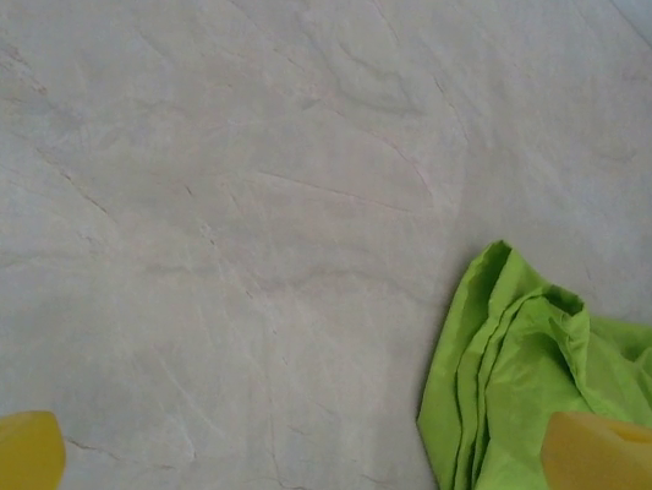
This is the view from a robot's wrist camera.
How far into the scene is the green hem at 514,365, counting from the camera?
[A] 305 millimeters
[B] 664 millimeters
A
Compute the norm of the vector from the green hem at 514,365 to the spot at pixel 305,246.
[A] 95 millimeters
[B] 156 millimeters
B
Please determine how far apart the spot at pixel 23,401 and the spot at pixel 137,317 are.
[A] 27 millimeters
[B] 55 millimeters
[C] 113 millimeters
[D] 233 millimeters
B
Please report the distance between the lens and the spot at pixel 299,459.
[A] 241 millimeters
[B] 405 millimeters
[C] 681 millimeters
A
Which lies at the greater depth: the spot at pixel 218,319 or the spot at pixel 51,452?
[A] the spot at pixel 51,452
[B] the spot at pixel 218,319
B
What distance is the spot at pixel 23,401 from the camera at?
[A] 186 millimeters
[B] 107 millimeters
A
